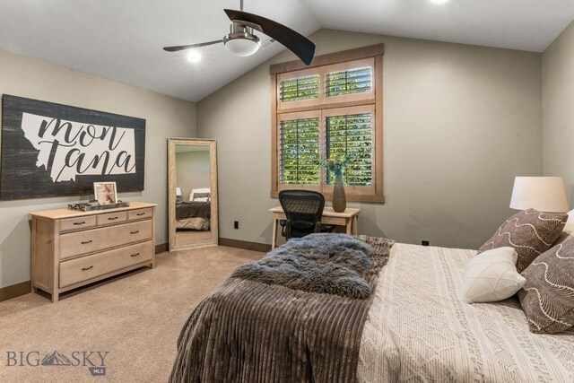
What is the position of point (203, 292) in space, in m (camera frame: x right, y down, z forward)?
(-0.87, 1.06, 2.92)

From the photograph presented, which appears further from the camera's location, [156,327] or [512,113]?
[512,113]

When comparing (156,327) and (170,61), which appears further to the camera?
(170,61)

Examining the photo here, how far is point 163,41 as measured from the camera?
3236 millimetres

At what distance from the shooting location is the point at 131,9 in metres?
2.69

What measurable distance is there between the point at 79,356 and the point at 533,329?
8.37 ft

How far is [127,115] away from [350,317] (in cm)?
393

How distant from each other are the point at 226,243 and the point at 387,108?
10.6 feet

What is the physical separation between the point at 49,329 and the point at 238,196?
2.81m

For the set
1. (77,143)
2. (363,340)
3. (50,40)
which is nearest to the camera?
(363,340)

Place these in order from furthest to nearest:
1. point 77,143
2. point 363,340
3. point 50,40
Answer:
1. point 77,143
2. point 50,40
3. point 363,340

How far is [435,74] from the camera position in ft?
10.8

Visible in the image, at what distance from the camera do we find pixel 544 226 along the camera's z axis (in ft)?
4.91

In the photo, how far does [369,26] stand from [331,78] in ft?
2.52

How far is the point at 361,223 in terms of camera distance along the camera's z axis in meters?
3.76

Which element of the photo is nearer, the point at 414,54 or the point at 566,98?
the point at 566,98

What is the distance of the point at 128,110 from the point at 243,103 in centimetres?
164

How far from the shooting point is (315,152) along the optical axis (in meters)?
4.02

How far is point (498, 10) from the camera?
2344mm

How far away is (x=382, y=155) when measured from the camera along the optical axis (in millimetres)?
3598

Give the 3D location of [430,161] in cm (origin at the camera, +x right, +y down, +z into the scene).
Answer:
(173, -37, 337)

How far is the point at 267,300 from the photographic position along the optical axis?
126 cm

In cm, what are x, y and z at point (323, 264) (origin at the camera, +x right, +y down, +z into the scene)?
(22, 44, 168)
